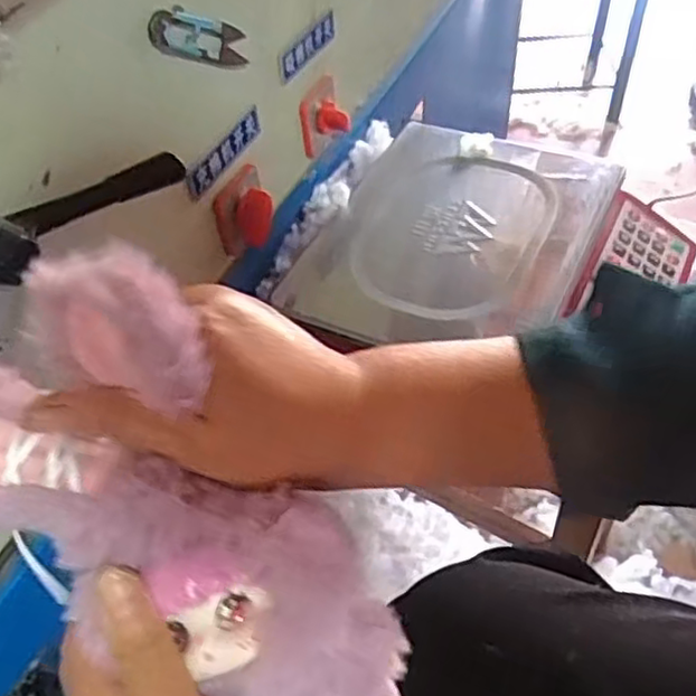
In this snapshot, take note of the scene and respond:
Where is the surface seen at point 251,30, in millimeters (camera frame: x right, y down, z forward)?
(-77, -252, 586)

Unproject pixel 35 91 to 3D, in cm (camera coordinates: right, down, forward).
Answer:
(-17.0, -14.0, 40.1)

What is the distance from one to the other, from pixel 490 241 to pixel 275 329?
0.41 metres

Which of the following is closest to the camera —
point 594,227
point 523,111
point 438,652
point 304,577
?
point 304,577

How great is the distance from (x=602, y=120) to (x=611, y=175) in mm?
1139

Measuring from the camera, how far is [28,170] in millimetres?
413

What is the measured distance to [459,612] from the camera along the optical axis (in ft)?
1.41

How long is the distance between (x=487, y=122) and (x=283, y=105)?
1137 mm

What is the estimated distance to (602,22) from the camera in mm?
1645

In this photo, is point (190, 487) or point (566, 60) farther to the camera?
point (566, 60)

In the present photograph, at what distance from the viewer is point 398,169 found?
28.26 inches

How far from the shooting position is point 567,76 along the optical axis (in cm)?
183.5

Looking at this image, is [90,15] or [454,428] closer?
[454,428]

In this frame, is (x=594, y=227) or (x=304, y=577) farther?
(x=594, y=227)

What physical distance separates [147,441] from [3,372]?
65 millimetres

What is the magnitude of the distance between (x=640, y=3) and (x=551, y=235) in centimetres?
120.2

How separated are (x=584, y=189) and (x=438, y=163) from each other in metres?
0.14

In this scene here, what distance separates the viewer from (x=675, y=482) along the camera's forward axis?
0.31 metres

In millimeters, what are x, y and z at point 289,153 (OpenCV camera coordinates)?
(-55, -182, 697)

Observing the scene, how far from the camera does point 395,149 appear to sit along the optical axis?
0.74m

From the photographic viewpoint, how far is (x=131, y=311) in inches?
9.22

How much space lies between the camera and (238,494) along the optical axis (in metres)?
0.27

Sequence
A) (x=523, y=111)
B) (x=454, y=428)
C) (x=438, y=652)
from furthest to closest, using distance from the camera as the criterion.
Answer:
1. (x=523, y=111)
2. (x=438, y=652)
3. (x=454, y=428)
